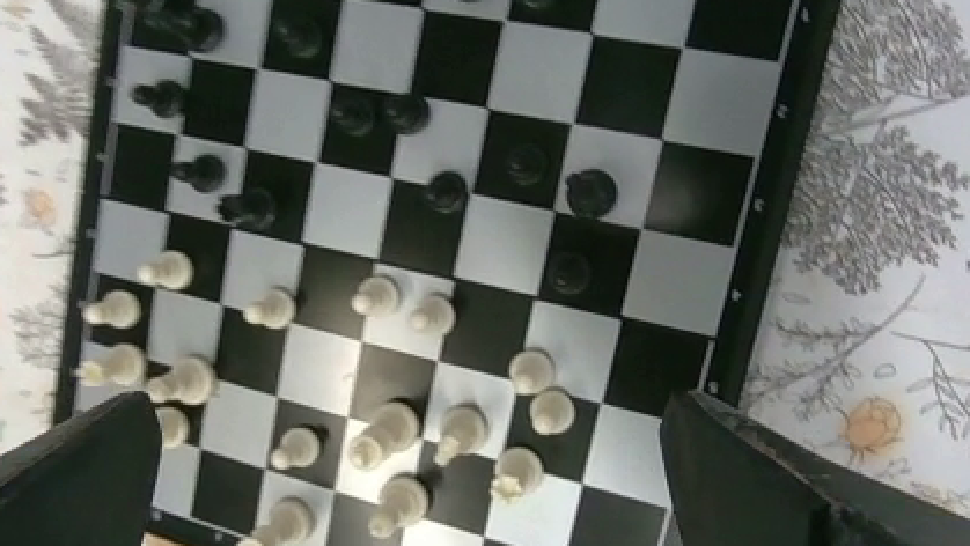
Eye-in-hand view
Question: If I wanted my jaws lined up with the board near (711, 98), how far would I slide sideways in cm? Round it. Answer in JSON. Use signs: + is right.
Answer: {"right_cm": 10}

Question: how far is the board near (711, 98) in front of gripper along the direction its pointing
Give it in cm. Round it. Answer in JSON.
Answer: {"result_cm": 17}

